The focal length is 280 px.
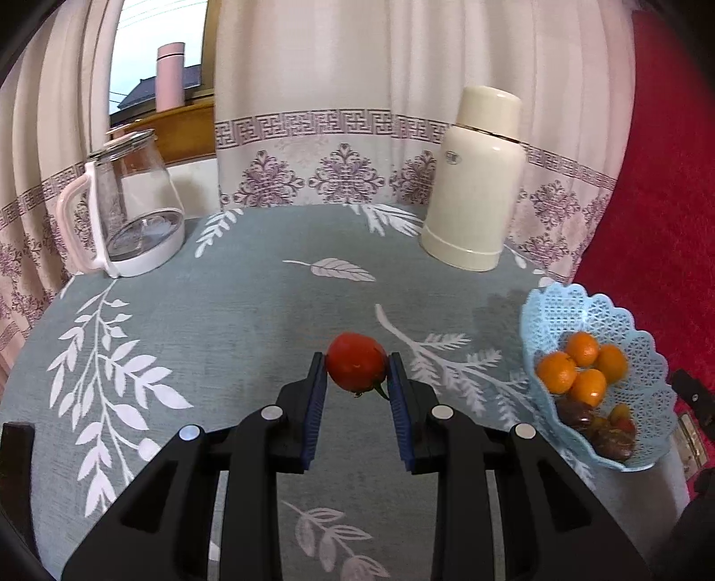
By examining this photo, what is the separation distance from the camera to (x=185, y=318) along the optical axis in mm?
241

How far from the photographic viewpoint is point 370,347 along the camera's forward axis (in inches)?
4.61

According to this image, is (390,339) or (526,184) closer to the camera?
(390,339)

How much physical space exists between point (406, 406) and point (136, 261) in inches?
15.00

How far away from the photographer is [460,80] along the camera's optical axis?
1.336 feet

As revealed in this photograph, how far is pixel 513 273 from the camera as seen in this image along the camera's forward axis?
1.136ft

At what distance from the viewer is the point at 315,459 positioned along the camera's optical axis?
155 millimetres

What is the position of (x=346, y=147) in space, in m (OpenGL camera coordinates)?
(-0.015, 0.274, -0.468)

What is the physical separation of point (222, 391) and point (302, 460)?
15.4cm

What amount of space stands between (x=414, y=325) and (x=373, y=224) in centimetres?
22.4

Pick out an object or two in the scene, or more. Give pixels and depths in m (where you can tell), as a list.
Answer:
- light blue lattice basket [554,313]: 0.240 m
- red tomato [356,368]: 0.113 m
- cream thermos [476,183]: 0.291 m
- glass kettle [130,201]

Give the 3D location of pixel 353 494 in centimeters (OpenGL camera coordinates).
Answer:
(-0.1, -12.5, -13.6)

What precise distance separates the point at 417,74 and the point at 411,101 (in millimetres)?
64

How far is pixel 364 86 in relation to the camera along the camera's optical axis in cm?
39.2

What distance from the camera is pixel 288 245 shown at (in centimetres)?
35.8

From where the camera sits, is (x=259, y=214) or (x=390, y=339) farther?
(x=259, y=214)

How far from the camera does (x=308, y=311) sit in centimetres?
26.2
